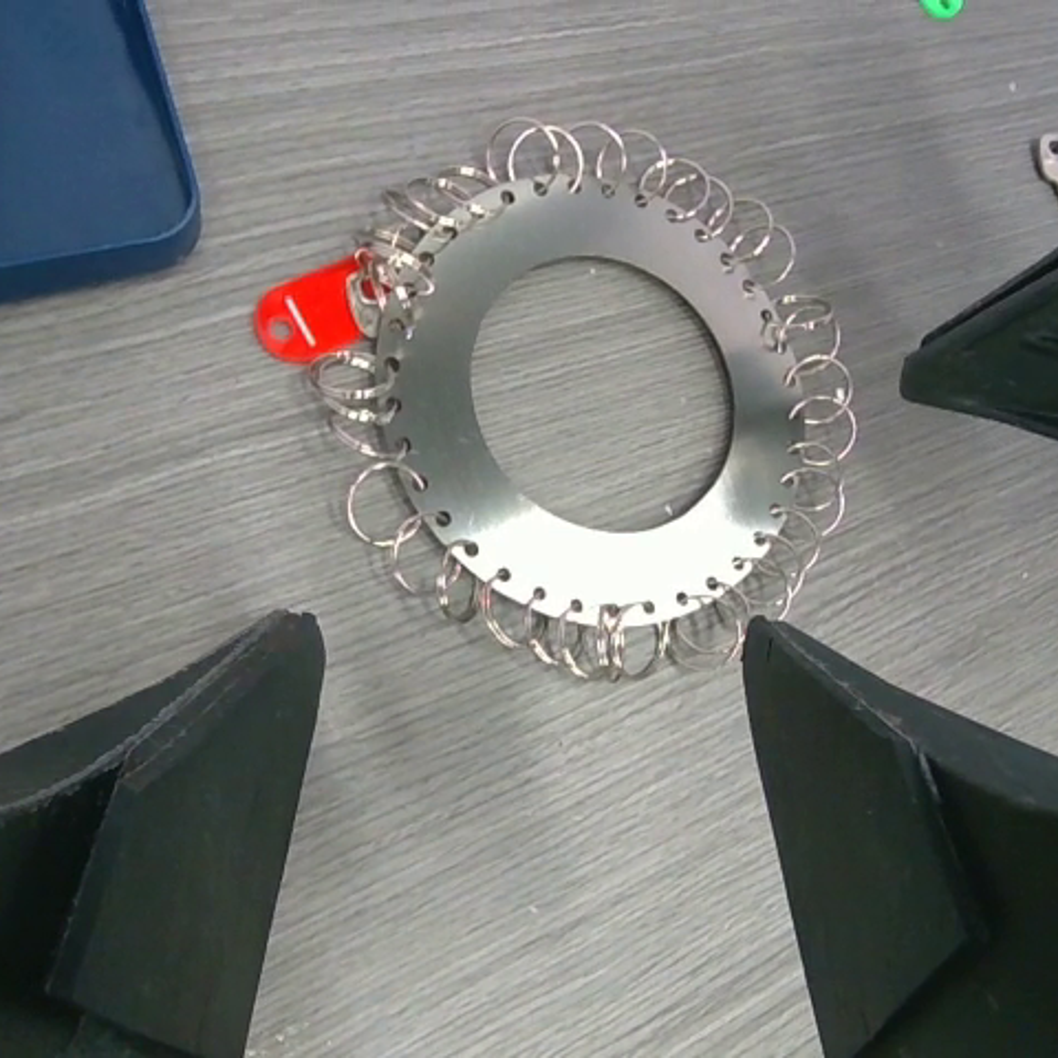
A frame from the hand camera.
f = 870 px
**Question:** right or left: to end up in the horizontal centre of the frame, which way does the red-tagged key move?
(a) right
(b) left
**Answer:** a

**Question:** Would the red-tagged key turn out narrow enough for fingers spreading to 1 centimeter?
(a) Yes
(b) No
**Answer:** b

